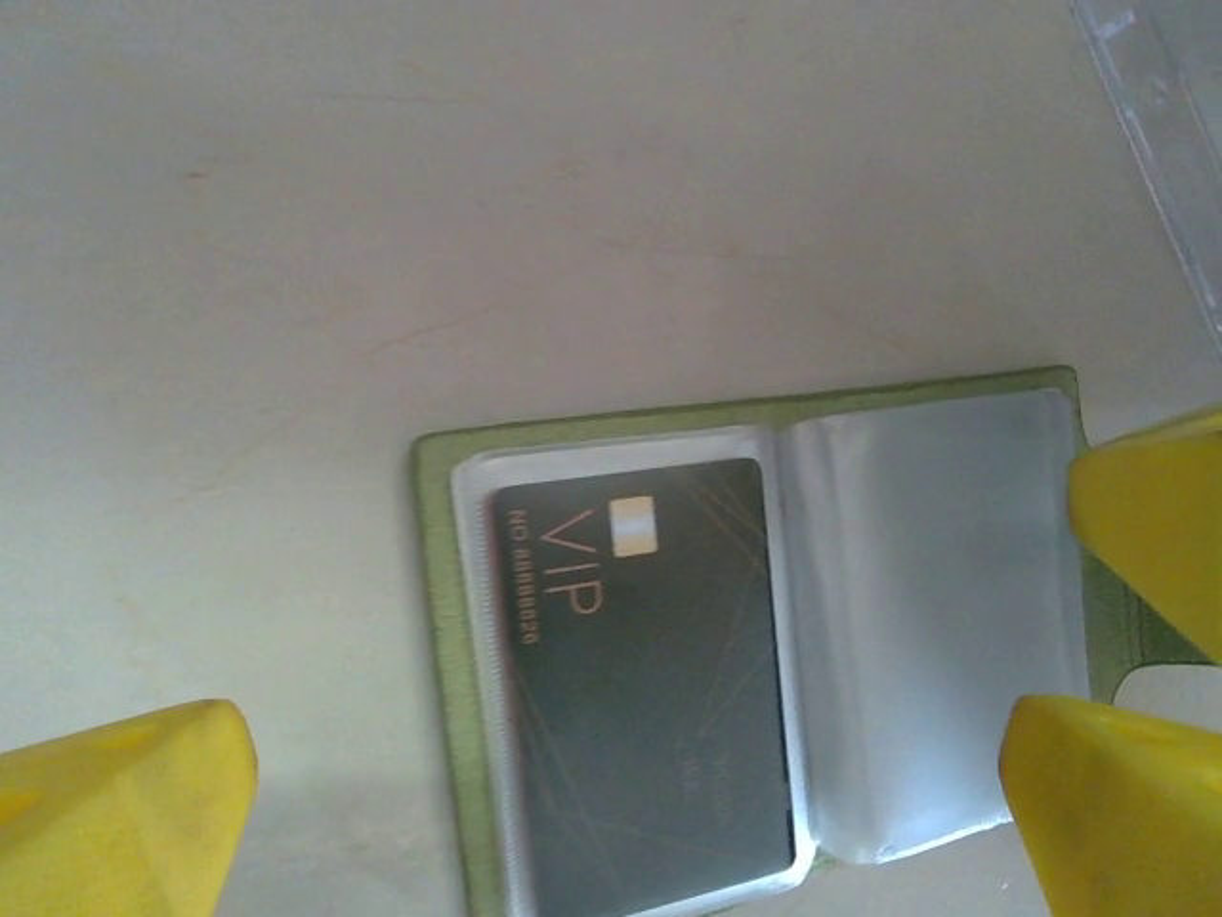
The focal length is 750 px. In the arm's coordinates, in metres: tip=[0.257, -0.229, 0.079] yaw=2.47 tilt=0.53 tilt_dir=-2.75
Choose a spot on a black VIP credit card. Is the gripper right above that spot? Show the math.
Black VIP credit card: pixel (644, 681)
Going straight down, the gripper lands at: (550, 643)
Offset right in the picture ≈ 0.018 m
Offset up in the picture ≈ -0.008 m
Picture right, in the arm's axes = (cos(yaw), sin(yaw)) = (cos(2.47), sin(2.47)) = (-0.783, 0.622)
Picture up, in the arm's axes = (-sin(yaw), cos(yaw)) = (-0.622, -0.783)
Move = offset right · picture right + offset up · picture up = 0.018 · (-0.783, 0.622) + (-0.008) · (-0.622, -0.783) = (-0.009, 0.017) m
New position = tip + move = (0.257, -0.229) + (-0.009, 0.017) = (0.248, -0.212) m
Length of the move = √((-0.009)² + 0.017²) = 0.019 m
Lined up (within 0.02 m)? 0.019 < 0.02, so yes
